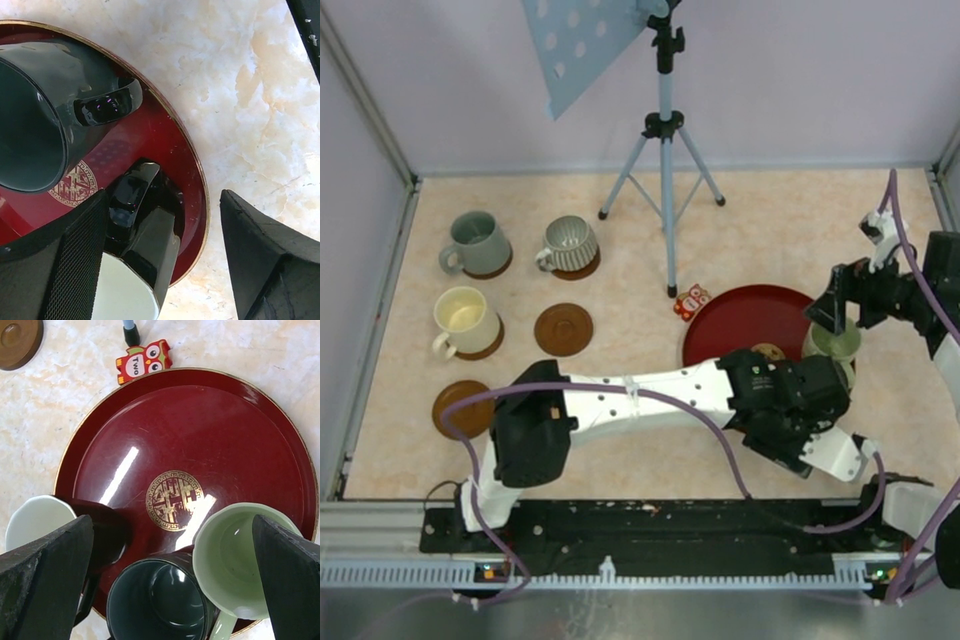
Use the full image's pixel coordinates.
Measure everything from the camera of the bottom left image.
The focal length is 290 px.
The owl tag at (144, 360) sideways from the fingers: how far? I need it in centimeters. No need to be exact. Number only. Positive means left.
4
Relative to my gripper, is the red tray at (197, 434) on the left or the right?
right
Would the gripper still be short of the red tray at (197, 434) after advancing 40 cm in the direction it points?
no
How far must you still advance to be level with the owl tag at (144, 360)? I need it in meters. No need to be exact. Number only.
0.27
